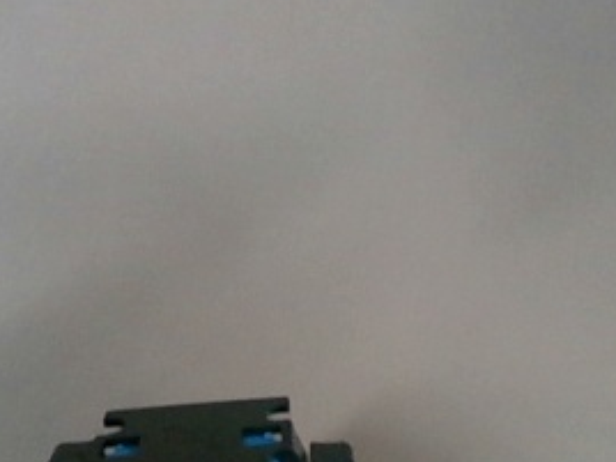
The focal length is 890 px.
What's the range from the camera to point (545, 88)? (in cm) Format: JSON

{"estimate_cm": 33.3}

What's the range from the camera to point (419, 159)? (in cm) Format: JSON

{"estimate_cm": 33.8}

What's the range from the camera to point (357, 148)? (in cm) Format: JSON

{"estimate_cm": 33.4}

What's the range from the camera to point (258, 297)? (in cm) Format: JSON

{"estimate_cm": 35.0}

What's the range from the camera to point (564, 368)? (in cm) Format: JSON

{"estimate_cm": 37.0}

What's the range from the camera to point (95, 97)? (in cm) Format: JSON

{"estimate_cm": 32.1}

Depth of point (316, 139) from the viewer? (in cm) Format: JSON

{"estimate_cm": 33.2}

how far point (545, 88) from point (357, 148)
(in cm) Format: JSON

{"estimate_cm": 7.3}

